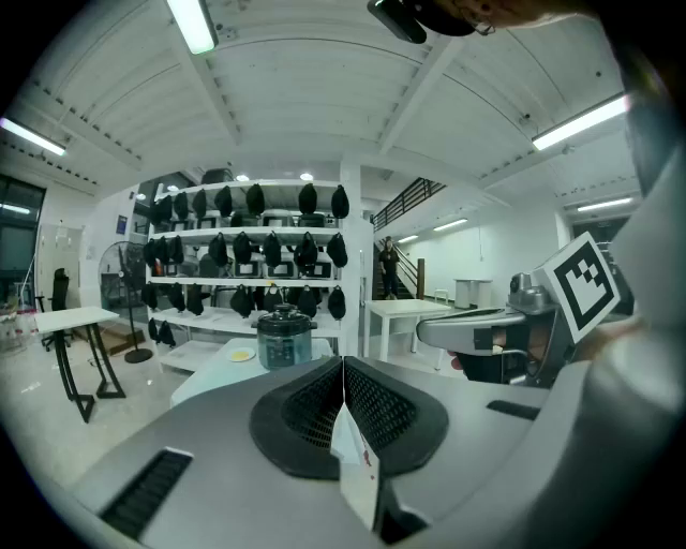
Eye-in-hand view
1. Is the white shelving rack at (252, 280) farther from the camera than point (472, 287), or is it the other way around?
It would be point (472, 287).
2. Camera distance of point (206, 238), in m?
Roughly 1.259 m from the viewpoint.
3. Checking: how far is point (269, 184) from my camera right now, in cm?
I'd say 121.0 cm.
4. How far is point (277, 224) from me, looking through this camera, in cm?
139.5 cm or so.
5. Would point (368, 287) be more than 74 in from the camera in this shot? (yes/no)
yes
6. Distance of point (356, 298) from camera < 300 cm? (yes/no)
yes
